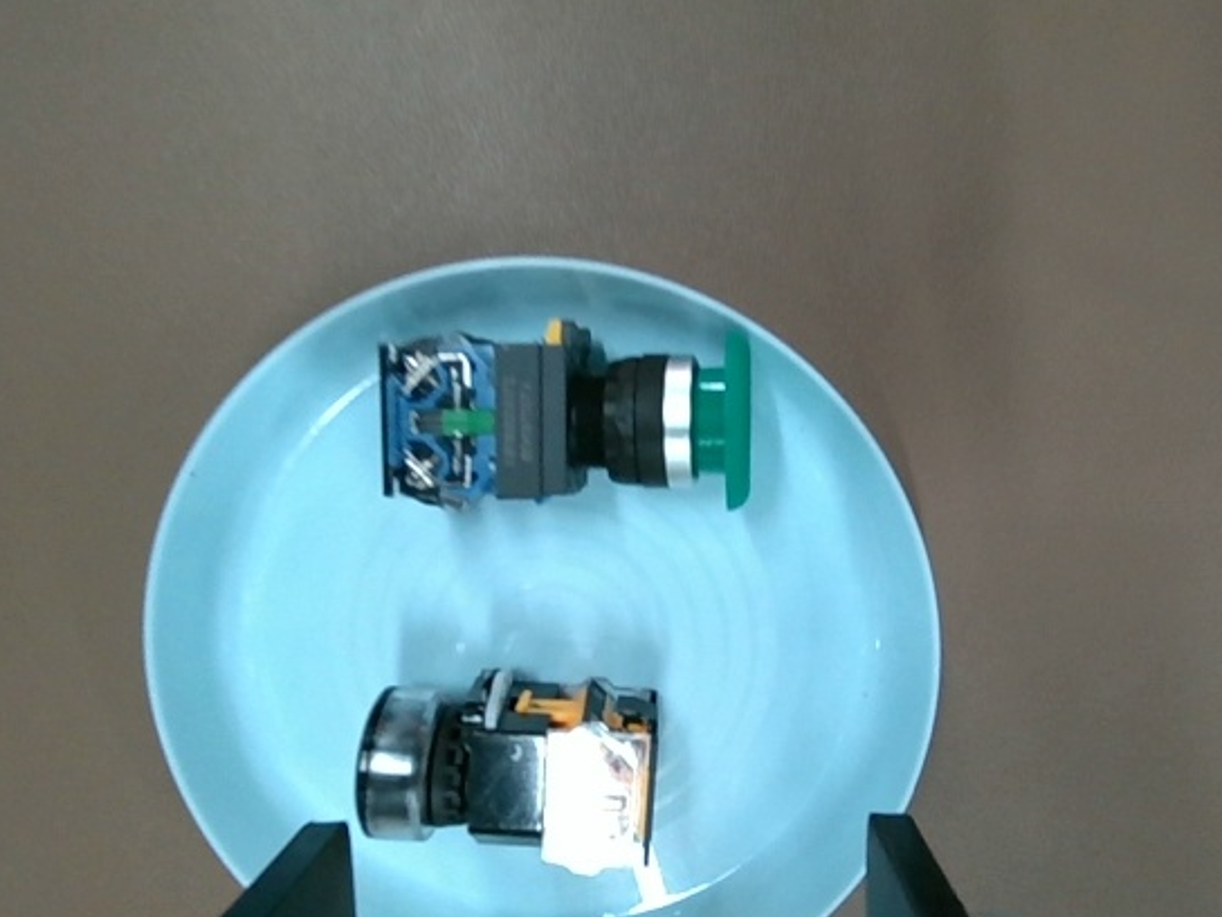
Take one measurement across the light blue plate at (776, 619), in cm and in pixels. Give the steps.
True span ~ 18.4 cm
Edges: (239, 388), (851, 889)
Span in the image = sqrt((851 - 239)**2 + (889 - 388)**2) = 791 px
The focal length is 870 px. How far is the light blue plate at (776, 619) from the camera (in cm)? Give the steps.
Depth = focal length * true span / span in the image = 870 * 18.4 / 791 = 20.2 cm
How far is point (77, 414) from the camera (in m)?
0.215
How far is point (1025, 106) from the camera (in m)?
0.197
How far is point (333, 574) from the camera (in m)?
0.217
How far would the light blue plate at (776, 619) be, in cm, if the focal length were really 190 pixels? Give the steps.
Depth = focal length * true span / span in the image = 190 * 18.4 / 791 = 4.4 cm
